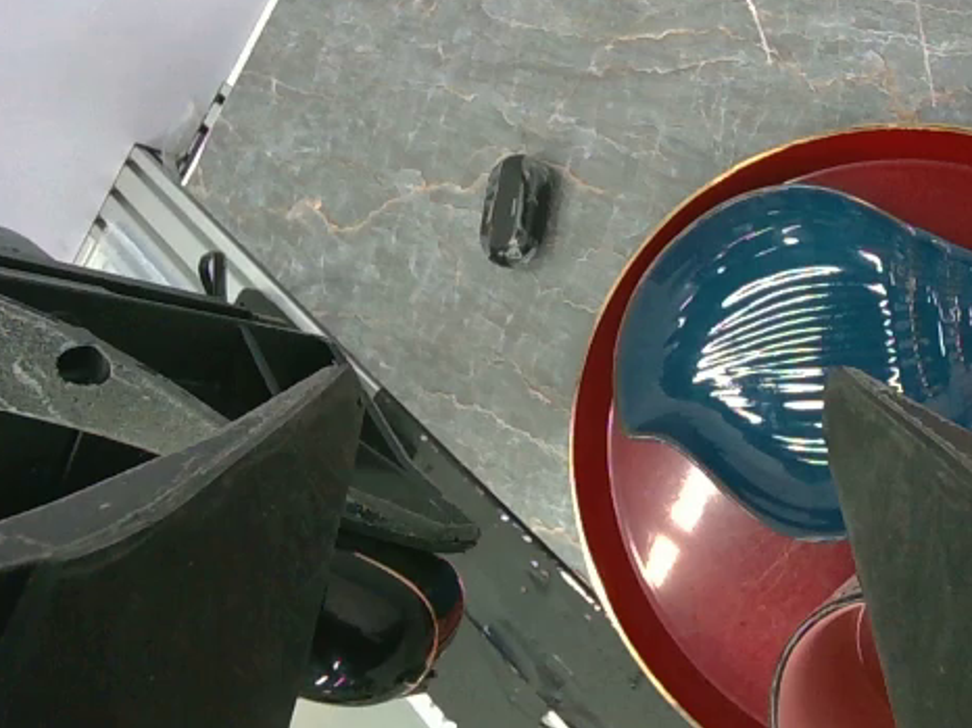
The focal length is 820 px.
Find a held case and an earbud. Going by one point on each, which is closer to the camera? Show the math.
Held case: pixel (372, 631), depth ≈ 13.9 cm
Earbud: pixel (516, 209), depth ≈ 47.2 cm
Depths: 13.9 < 47.2
Closer to the camera: held case
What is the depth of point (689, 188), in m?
0.45
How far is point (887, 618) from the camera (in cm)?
11.7
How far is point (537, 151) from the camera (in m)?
0.50
